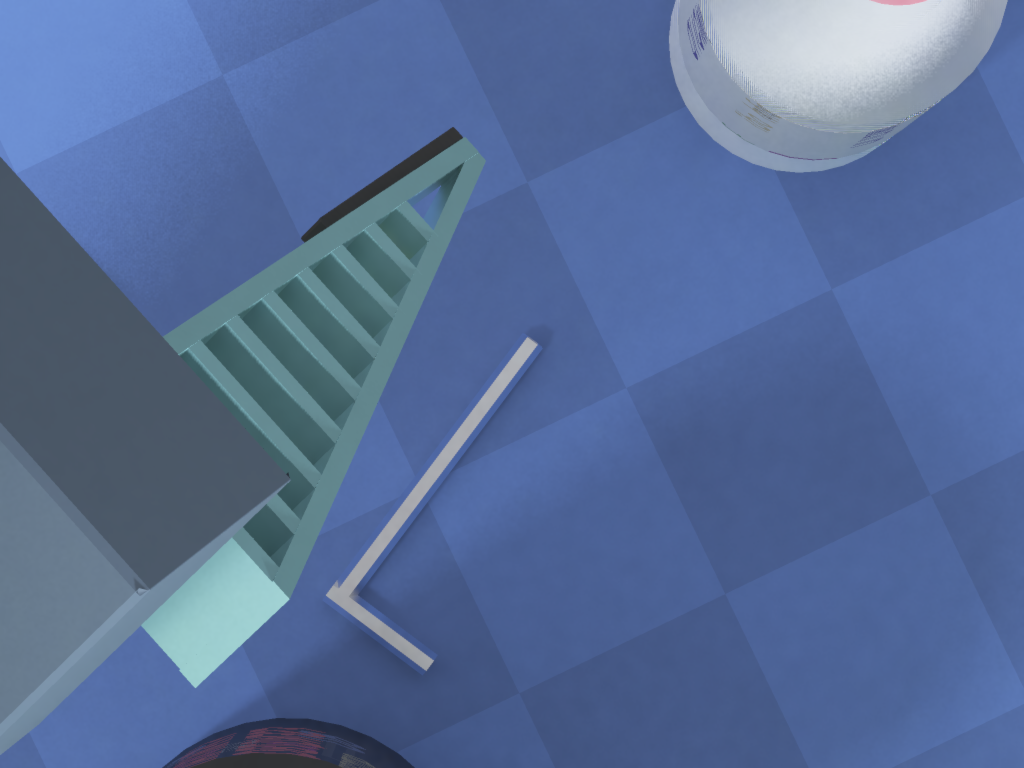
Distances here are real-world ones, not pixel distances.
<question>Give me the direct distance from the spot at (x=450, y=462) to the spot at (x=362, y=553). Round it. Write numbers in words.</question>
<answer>one inch</answer>
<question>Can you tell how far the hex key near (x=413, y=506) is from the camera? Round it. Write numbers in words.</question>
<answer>thirty-nine inches</answer>
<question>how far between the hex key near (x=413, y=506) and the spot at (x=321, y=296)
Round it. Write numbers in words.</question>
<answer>fifteen inches</answer>
